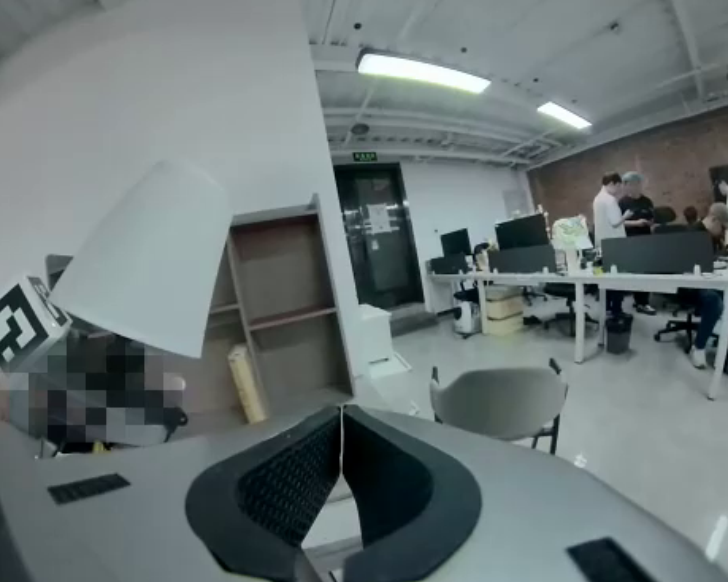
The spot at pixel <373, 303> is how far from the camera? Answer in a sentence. The camera sees the spot at pixel <373, 303> at a depth of 3.66 m.
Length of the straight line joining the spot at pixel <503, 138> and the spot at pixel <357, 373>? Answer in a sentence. The direct distance between the spot at pixel <503, 138> and the spot at pixel <357, 373> works out to 4.33 m.
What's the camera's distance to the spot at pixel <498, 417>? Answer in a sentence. Measured from the camera, the spot at pixel <498, 417> is 0.63 m away.
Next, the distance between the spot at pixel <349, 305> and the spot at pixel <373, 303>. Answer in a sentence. The straight-line distance between the spot at pixel <349, 305> and the spot at pixel <373, 303> is 2.84 m.
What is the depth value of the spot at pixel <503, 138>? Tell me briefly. The spot at pixel <503, 138> sits 3.25 m from the camera.
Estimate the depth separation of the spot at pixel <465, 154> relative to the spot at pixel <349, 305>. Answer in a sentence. The depth of the spot at pixel <465, 154> exceeds that of the spot at pixel <349, 305> by 2.90 m.
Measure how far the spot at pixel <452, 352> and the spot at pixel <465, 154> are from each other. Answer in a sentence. The segment joining the spot at pixel <452, 352> and the spot at pixel <465, 154> has a length of 3.39 m.
